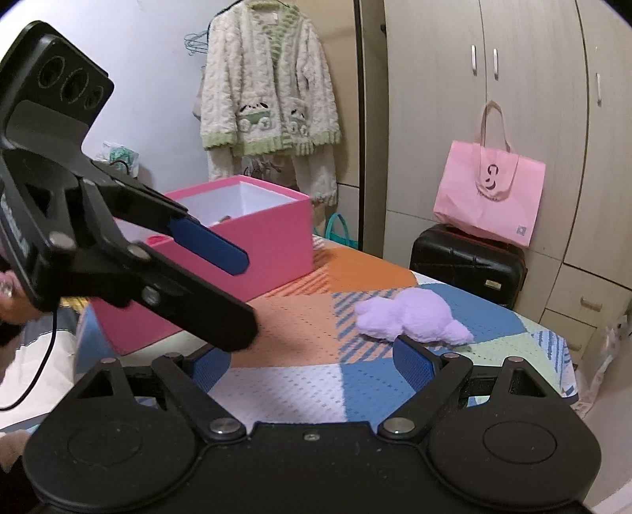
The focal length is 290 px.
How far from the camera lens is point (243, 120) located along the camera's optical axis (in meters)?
0.91

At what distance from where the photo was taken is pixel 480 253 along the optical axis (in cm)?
72.8

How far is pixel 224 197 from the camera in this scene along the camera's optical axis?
0.49 meters

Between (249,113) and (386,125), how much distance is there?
61.8 cm

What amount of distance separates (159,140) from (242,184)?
1.14 metres

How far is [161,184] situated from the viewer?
53.91 inches

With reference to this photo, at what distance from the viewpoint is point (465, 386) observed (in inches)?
3.17

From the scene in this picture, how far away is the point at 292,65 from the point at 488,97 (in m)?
0.72

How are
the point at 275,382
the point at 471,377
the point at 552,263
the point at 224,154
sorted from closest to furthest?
the point at 471,377 < the point at 275,382 < the point at 552,263 < the point at 224,154

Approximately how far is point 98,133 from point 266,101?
876 mm

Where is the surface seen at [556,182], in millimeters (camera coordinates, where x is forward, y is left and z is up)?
(627, -745, 280)

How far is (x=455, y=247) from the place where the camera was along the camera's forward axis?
2.528ft

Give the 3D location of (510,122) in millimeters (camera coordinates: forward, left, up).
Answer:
(651, -602, 460)

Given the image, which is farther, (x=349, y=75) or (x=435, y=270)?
(x=349, y=75)

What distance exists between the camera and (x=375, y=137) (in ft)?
3.77

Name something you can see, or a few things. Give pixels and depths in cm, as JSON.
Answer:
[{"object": "pink open box", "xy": [276, 239], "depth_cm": 35.1}, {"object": "fleece jacket", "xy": [269, 87], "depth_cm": 89.6}]

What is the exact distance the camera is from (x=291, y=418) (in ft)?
0.72

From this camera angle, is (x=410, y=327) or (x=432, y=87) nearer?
(x=410, y=327)
